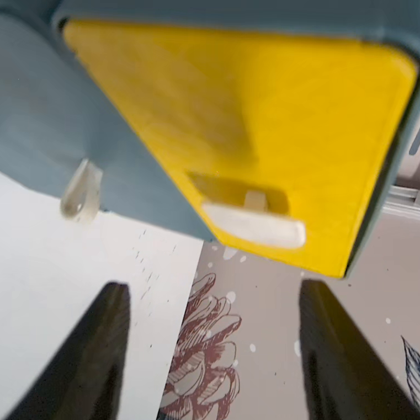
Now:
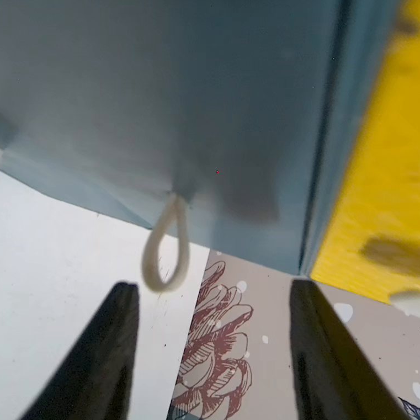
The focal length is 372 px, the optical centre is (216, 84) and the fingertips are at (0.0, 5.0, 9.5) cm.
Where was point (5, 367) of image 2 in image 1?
out of view
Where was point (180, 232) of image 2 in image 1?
[89, 181]
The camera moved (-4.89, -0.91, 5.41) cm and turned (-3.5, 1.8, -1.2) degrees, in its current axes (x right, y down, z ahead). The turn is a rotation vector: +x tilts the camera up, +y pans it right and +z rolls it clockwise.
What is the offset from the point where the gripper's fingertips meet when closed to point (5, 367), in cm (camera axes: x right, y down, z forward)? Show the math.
In image 1: out of view, so can't triangulate
Depth: about 21.3 cm
Right of the camera: about -12.1 cm
Down from the camera: about 15.2 cm
From the fingertips = (right, down, depth) - fingertips = (-12.1, 15.2, 21.3) - (0.0, 5.0, 9.5) = (-12.1, 10.2, 11.8) cm
Between the fingers? no
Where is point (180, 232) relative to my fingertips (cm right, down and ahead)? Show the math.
In image 1: (89, 181)
Lens distortion: small
Corrected for the turn = (89, 181) rotated by (3.5, -1.8, 1.2) degrees = (76, 155)
Disparity in x = 76 - 180 = -104 px
Pixels from centre = 76 - 216 = -140 px
Depth = (focal length * move right - pixels from centre * move ahead) / disparity = (372 * (-4.89) - (-140) * 5.41) / (-104) = (-1819.08 - (-757.4)) / (-104) = -1061.68 / (-104) = 10.2 cm
Right of the camera: about -1.0 cm
Down from the camera: about 3.8 cm
From the fingertips = (right, down, depth) - fingertips = (-1.0, 3.8, 10.2) - (0.0, 5.0, 9.5) = (-1.0, -1.2, 0.7) cm
Between the fingers? maybe
